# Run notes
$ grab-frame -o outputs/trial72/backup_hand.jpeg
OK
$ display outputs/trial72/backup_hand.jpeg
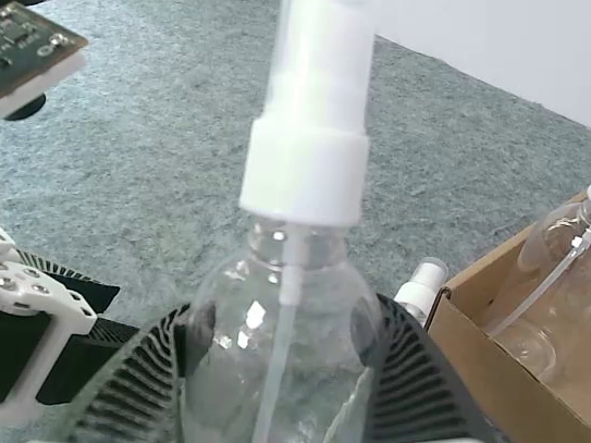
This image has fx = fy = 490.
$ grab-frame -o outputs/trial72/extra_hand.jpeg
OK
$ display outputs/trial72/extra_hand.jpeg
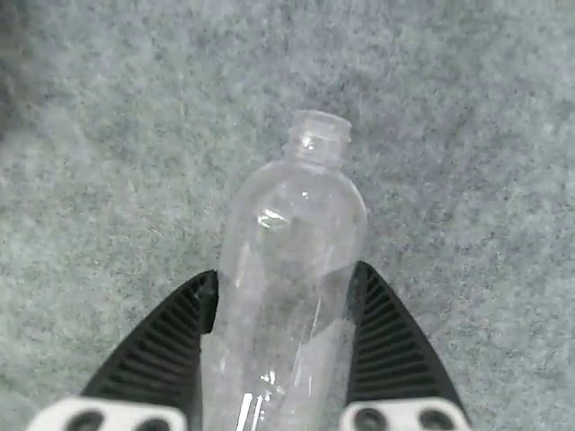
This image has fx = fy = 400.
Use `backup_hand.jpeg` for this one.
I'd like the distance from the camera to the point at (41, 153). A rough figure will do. Approx. 42 centimeters.
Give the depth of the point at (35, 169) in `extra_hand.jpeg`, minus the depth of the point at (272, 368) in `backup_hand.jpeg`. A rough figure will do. 4 centimeters.
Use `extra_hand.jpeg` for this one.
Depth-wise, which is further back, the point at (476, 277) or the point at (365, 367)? The point at (476, 277).
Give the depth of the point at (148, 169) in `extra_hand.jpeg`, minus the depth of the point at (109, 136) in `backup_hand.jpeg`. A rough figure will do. -29 centimeters.
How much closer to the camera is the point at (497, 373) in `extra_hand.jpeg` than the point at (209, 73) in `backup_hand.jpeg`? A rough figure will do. 35 centimeters.
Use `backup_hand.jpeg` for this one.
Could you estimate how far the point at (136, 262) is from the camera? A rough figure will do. Approx. 35 centimeters.
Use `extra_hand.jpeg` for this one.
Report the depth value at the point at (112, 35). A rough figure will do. Approx. 15 centimeters.
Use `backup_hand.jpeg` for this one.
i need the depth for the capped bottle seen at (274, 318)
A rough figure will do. Approx. 11 centimeters.
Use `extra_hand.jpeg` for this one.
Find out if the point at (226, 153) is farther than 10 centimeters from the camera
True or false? True.
